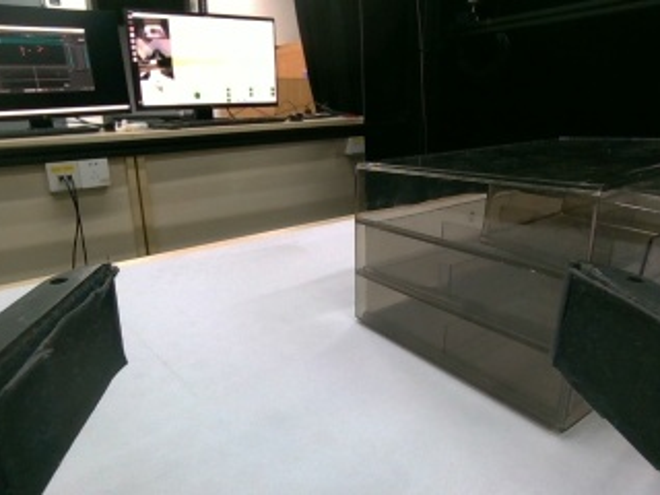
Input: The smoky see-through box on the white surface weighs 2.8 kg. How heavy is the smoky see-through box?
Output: The smoky see-through box weighs 2.8 kg.
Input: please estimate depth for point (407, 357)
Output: ~284 millimetres
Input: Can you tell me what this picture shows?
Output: A smoky see-through box with stacked compartments sits on a white surface between two dark gripper jaws, with a desk and computer screens in the background.
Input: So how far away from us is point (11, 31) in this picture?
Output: ~1030 millimetres
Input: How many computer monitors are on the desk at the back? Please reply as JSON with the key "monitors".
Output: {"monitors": 2}
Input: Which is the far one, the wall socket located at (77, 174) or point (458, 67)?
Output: point (458, 67)
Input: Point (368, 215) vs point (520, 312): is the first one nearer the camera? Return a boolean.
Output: false
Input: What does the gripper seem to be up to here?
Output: It seems to be getting into position to work with the see-through box with stacked compartments.
